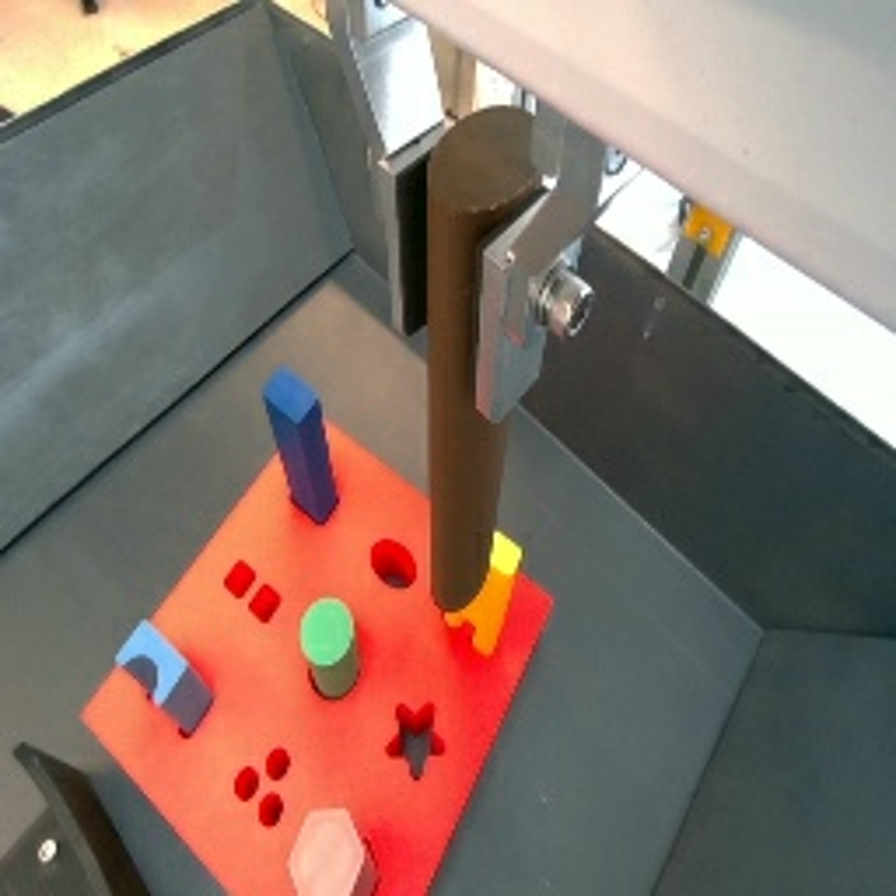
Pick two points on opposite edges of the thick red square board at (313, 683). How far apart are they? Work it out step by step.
True span ≈ 23.1 cm
Opposite edges: (178, 582), (467, 798)
Span in pixels = sqrt((467 - 178)^2 + (798 - 582)^2) = 361 px
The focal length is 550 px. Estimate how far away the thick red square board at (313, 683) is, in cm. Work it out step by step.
Distance from the camera = focal length * true span / span in pixels = 550 * 23.1 / 361 = 35.2 cm
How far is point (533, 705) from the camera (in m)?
0.414
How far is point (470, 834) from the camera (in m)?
0.376
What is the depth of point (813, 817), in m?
0.332
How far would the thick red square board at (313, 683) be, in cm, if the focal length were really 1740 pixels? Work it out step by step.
Distance from the camera = focal length * true span / span in pixels = 1740 * 23.1 / 361 = 111.3 cm
